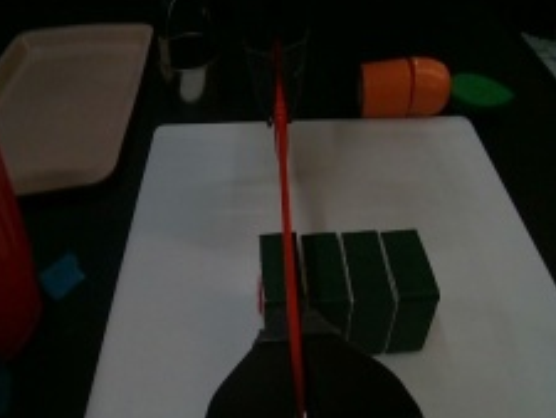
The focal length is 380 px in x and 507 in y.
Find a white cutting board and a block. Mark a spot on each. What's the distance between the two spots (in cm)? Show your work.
White cutting board: at (505, 382), depth ~ 19.6 cm
Block: at (416, 293), depth ~ 17.7 cm
Gap in the image plane ~ 6.4 cm
Depth gap = 19.6 - 17.7 = 1.9 cm
Distance = sqrt(gap in the image plane**2 + depth gap**2) = sqrt(6.4**2 + 1.9**2) = 6.7 cm
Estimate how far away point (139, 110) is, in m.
0.347
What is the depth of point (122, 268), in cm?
24.1
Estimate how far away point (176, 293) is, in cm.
23.0
